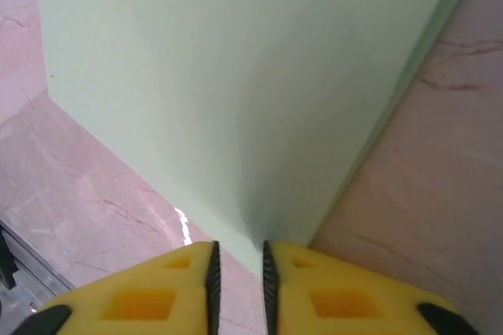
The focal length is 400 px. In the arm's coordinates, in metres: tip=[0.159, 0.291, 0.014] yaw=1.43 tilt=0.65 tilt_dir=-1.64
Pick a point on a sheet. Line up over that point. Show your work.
Sheet: at (240, 37)
Where the gripper would land: (259, 242)
Error right in the image ≈ -0.004 m
Error up in the image ≈ 0.051 m
Image right, in the arm's axes = (cos(yaw), sin(yaw)) = (cos(1.43), sin(1.43)) = (0.140, 0.990)
Image up, in the arm's axes = (-sin(yaw), cos(yaw)) = (-0.990, 0.140)
Move = error right × image right + error up × image up = -0.004 × (0.140, 0.990) + 0.051 × (-0.990, 0.140) = (-0.051, 0.003) m
Goal = tip + move = (0.159, 0.291) + (-0.051, 0.003) = (0.108, 0.294) m
Length of the move = √((-0.051)² + 0.003²) = 0.051 m
Lined up to begin with (within 0.02 m)? 0.051 ≥ 0.02, so no
